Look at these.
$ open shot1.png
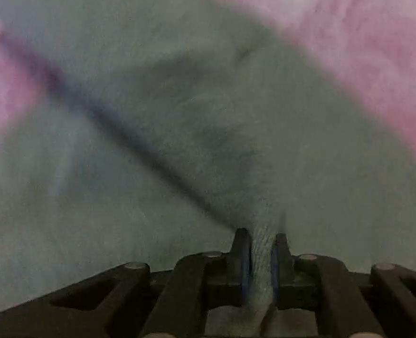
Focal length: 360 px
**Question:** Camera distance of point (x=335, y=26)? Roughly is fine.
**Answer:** 0.30 m

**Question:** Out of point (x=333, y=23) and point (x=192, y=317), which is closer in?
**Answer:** Point (x=192, y=317)

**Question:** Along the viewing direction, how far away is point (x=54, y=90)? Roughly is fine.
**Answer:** 0.24 m

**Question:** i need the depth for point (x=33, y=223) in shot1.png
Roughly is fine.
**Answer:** 0.19 m

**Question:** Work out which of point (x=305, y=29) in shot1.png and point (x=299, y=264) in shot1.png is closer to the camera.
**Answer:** Point (x=299, y=264) in shot1.png

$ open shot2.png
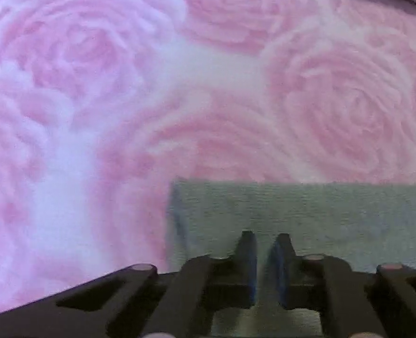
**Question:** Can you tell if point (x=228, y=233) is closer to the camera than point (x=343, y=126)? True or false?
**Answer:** True

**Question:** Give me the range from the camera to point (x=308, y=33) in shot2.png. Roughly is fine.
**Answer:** 0.27 m

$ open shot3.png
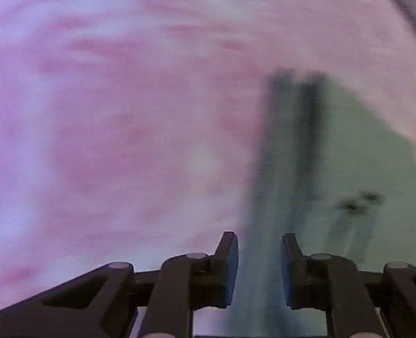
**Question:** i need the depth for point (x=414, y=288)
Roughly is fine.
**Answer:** 0.07 m

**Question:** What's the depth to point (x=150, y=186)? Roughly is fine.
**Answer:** 0.20 m

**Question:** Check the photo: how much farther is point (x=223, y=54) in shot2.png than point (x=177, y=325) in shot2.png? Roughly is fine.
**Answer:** 0.17 m

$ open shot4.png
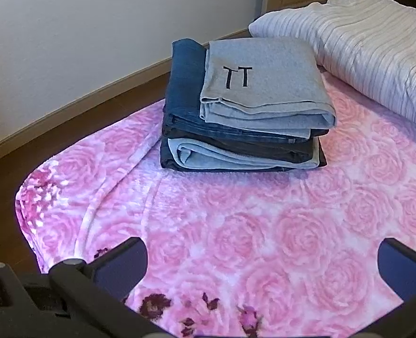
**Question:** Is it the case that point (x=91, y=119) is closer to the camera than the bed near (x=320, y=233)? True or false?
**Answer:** False

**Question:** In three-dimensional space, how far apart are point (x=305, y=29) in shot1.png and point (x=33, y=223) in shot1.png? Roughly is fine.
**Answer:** 0.26 m

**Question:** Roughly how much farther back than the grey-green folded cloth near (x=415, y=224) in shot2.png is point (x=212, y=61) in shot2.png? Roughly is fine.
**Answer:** 0.05 m

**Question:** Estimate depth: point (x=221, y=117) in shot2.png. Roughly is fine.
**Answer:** 0.21 m

